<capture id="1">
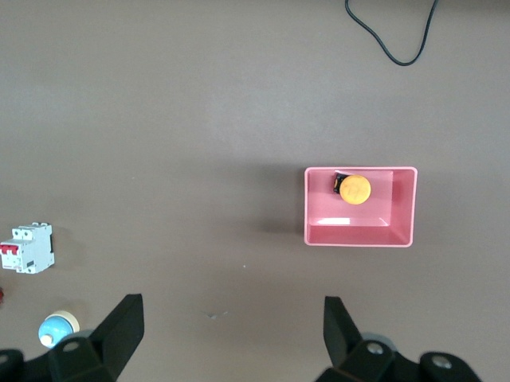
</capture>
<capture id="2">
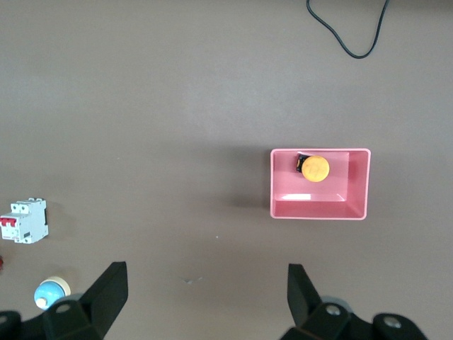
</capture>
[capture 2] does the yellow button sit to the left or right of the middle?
right
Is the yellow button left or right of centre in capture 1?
right
